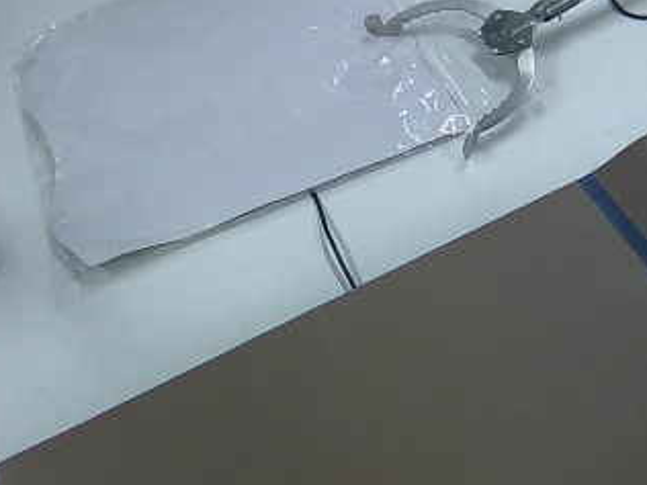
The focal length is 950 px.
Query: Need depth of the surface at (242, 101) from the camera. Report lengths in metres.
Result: around 0.827 metres
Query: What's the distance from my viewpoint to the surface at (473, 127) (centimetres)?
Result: around 75.7 centimetres
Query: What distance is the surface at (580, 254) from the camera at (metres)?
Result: around 0.566 metres
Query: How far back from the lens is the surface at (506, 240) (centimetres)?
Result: around 58.2 centimetres
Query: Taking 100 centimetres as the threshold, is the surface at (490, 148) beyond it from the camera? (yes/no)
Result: no
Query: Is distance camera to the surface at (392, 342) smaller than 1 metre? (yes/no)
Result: yes
